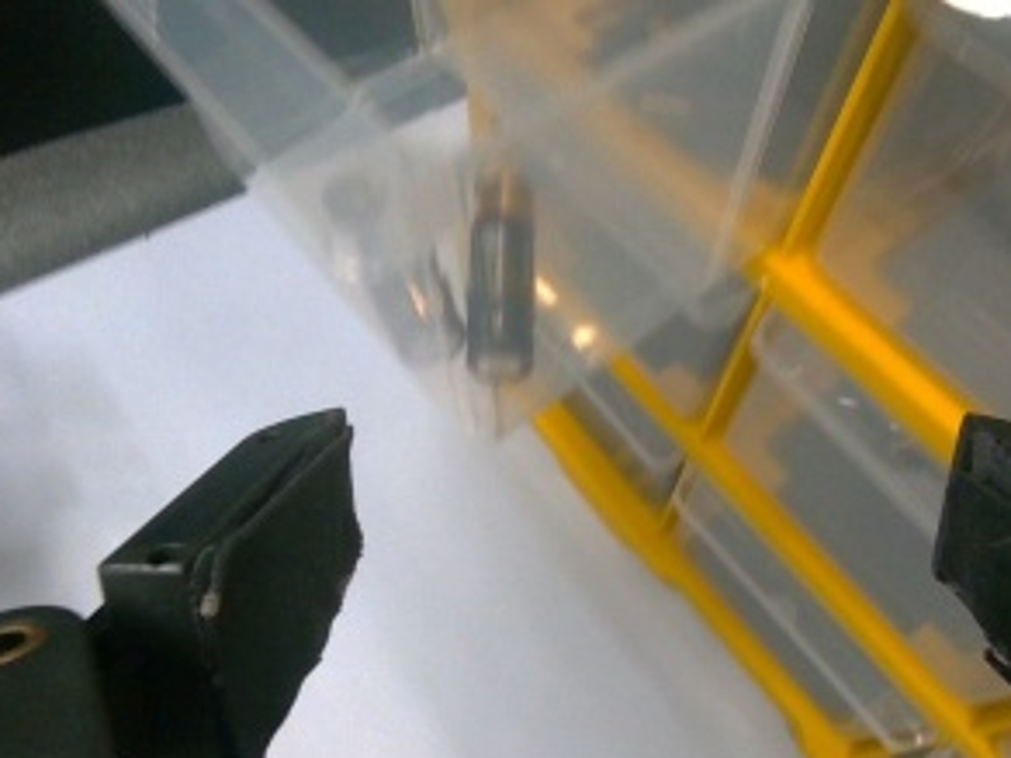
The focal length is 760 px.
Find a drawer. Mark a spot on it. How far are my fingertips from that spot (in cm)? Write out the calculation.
Where the fingertips would meet: at (629, 458), depth ~ 11.2 cm
Drawer: at (850, 687), depth ~ 25.2 cm
Forward = object depth - fingertip depth = 25.2 - 11.2 = 14.0 cm
Right of the fingertips ~ 8.5 cm
Down from the fingertips ~ 8.5 cm
Distance = sqrt(forward**2 + right**2 + down**2) = sqrt(14.0**2 + 8.5**2 + 8.5**2) = 18.5 cm
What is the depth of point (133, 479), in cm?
37.5
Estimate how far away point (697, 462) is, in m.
0.27
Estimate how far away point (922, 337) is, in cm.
16.6
